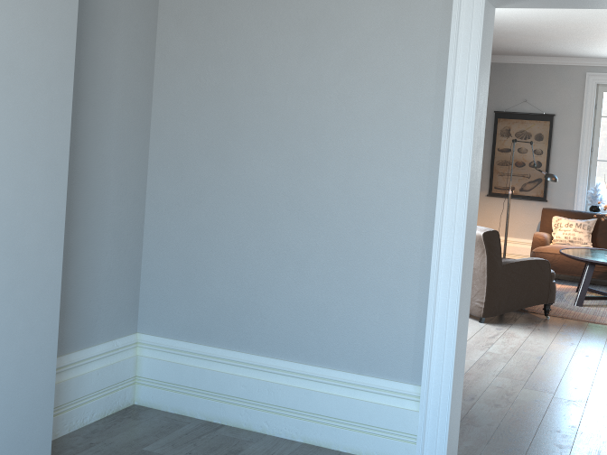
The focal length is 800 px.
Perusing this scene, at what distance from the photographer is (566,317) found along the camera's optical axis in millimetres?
7149

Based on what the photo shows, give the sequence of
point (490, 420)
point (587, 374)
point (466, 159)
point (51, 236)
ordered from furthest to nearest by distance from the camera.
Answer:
point (587, 374)
point (490, 420)
point (466, 159)
point (51, 236)

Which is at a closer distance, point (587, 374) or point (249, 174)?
point (249, 174)

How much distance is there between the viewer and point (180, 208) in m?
4.05

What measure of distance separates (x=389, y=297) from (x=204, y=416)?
1136 mm

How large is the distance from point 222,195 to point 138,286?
0.68 m

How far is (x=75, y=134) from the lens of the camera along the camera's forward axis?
3.59m

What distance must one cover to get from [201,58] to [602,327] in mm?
4589

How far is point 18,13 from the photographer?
9.30 feet

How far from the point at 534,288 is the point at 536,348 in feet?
3.26

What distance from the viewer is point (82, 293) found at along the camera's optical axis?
12.4 ft

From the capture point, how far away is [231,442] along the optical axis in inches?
147

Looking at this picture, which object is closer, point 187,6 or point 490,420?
point 187,6

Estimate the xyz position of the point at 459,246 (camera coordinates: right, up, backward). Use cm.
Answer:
(68, -8, -345)

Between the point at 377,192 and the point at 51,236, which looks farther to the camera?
the point at 377,192

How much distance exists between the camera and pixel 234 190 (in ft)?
12.8

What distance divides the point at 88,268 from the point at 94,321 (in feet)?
0.88

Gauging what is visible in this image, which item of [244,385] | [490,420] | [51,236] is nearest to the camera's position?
[51,236]

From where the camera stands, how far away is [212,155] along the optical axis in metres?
3.95

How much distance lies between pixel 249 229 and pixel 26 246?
116 centimetres

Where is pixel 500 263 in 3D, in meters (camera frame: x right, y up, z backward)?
(1.66, -0.30, -6.67)

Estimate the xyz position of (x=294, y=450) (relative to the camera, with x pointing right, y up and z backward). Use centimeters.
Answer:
(-4, -101, -370)

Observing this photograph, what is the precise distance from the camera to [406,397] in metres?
3.59
